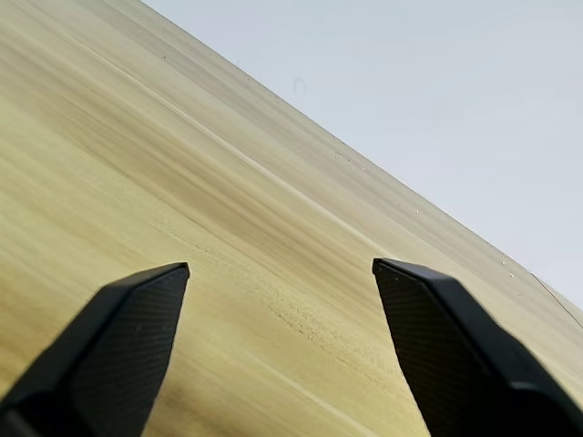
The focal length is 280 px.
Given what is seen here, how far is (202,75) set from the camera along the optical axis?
39.0cm

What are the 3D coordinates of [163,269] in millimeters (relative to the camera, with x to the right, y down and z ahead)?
(-40, 11, 87)

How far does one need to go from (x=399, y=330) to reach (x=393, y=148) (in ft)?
1.66

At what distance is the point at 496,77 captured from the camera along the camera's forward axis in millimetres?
437

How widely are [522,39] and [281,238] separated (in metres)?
0.50

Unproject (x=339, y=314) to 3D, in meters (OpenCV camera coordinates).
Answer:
(0.032, 0.053, 0.184)

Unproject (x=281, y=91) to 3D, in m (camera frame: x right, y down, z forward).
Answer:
(-0.020, -0.268, 0.519)

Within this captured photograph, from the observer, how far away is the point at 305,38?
18.53 inches

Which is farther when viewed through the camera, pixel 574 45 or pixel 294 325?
pixel 574 45

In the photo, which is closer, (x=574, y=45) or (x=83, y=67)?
(x=83, y=67)

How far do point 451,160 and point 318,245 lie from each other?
0.42m

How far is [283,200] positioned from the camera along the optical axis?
0.832 ft

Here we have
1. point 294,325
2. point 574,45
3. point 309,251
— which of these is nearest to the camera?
point 294,325

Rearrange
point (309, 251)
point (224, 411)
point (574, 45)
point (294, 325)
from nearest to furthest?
point (224, 411) → point (294, 325) → point (309, 251) → point (574, 45)

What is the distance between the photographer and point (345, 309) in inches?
7.49

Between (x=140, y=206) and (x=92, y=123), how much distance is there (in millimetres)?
84

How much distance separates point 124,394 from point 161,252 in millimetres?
97

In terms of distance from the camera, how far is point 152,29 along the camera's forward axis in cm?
41.7

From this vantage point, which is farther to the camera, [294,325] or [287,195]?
[287,195]

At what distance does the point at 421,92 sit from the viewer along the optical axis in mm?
472

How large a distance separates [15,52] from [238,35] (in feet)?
1.22

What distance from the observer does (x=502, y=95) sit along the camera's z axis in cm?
44.5

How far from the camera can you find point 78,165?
161 millimetres
